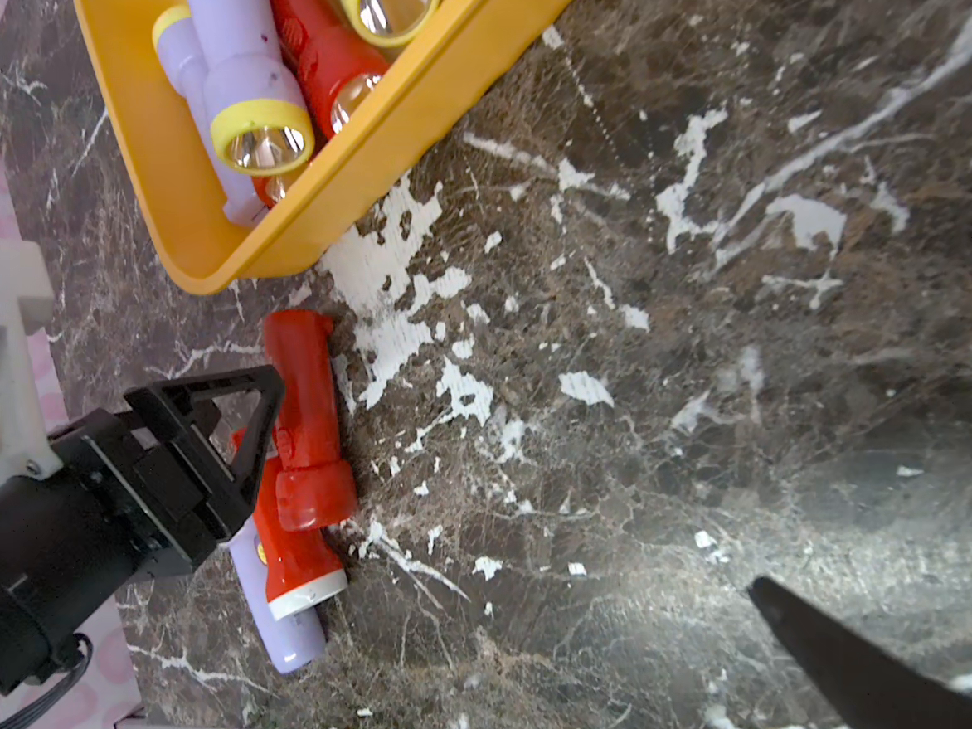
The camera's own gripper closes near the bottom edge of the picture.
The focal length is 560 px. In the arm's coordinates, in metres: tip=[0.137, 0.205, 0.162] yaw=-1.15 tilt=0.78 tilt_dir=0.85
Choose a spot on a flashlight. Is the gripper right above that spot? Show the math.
Flashlight: pixel (262, 138)
Where the gripper would land: (635, 608)
Offset right in the picture ≈ -0.167 m
Offset up in the picture ≈ 0.212 m
Picture right, in the arm's axes = (cos(yaw), sin(yaw)) = (cos(-1.15), sin(-1.15)) = (0.408, -0.913)
Picture up, in the arm's axes = (-sin(yaw), cos(yaw)) = (0.913, 0.408)
Move = offset right × picture right + offset up × picture up = -0.167 × (0.408, -0.913) + 0.212 × (0.913, 0.408) = (0.125, 0.239) m
New position = tip + move = (0.137, 0.205) + (0.125, 0.239) = (0.262, 0.444) m
Length of the move = √(0.125² + 0.239²) = 0.270 m
Lined up (within 0.02 m)? 0.270 ≥ 0.02, so no
